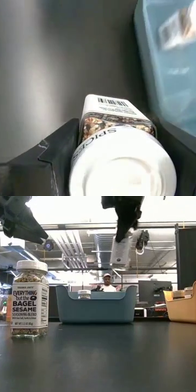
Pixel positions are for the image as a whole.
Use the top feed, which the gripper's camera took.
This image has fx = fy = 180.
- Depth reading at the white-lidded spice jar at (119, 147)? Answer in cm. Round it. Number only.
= 7
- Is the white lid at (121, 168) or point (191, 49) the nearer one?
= white lid at (121, 168)
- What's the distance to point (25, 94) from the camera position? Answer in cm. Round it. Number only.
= 31
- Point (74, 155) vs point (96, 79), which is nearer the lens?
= point (74, 155)
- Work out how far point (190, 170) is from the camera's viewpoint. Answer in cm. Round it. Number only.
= 7
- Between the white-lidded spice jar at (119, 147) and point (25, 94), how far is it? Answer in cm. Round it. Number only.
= 27
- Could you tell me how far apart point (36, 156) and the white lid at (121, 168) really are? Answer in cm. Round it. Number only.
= 3
